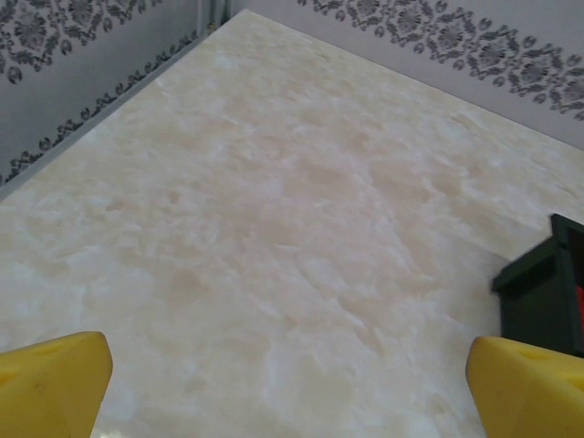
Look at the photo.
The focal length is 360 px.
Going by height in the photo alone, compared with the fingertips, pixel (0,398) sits lower.
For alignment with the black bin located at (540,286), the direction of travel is right.
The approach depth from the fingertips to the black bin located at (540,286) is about 0.156 m.
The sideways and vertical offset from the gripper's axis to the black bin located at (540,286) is 0.194 m right and 0.093 m down.
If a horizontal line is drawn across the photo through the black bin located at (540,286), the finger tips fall below it.
